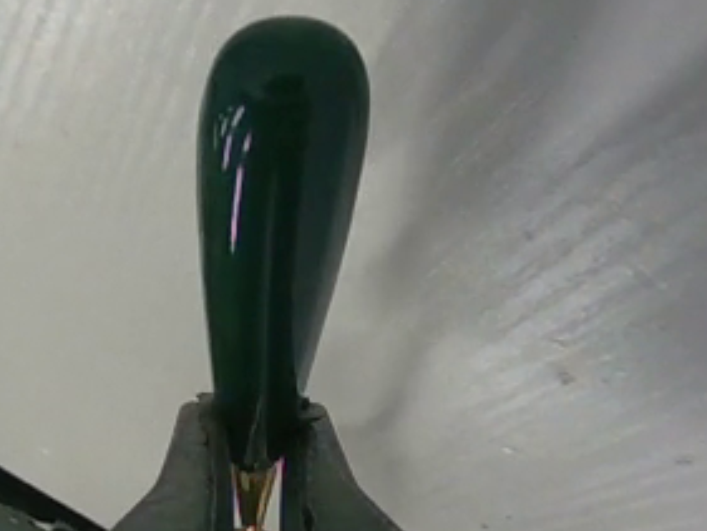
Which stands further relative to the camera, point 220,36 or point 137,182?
point 137,182

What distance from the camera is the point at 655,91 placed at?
0.109 m

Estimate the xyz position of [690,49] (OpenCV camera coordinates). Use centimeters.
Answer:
(3.4, -2.2, 10.3)

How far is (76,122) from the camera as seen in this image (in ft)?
0.510

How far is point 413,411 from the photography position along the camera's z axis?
0.188m

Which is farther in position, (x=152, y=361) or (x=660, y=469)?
(x=152, y=361)

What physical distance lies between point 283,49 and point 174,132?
6.9 centimetres

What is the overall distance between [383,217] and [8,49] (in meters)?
0.063

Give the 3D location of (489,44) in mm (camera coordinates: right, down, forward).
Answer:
(15, -25, 112)

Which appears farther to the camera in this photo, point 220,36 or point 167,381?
point 167,381

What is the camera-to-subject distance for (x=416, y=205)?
139mm

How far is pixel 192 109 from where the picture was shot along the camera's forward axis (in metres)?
0.142

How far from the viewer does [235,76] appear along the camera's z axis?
0.272 ft

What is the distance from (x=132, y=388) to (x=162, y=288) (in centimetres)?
5.7

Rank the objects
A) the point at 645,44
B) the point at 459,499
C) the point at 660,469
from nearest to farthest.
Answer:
the point at 645,44 < the point at 660,469 < the point at 459,499

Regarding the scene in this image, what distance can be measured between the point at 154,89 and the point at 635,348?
79 millimetres

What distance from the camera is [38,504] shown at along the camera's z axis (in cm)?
39.1

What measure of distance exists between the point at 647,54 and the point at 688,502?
0.098m

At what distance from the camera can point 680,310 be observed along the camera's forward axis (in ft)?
0.443

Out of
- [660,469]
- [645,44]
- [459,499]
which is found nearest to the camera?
[645,44]

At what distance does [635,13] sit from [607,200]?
0.092 feet

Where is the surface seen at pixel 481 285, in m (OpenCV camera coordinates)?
(0.019, 0.003, 0.148)

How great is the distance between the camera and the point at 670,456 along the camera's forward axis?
16.5cm
